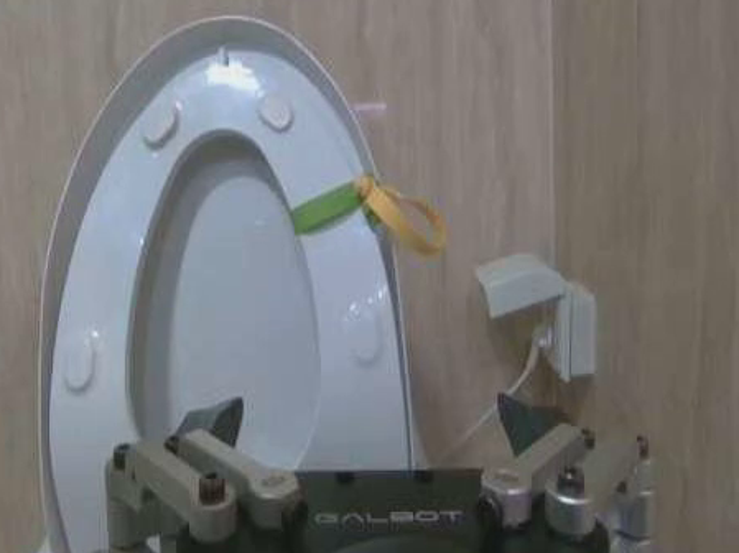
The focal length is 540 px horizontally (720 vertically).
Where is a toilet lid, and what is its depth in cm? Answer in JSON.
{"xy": [188, 300], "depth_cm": 62.1}
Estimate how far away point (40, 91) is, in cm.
87.0
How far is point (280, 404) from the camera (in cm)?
62.1
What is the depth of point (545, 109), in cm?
88.9
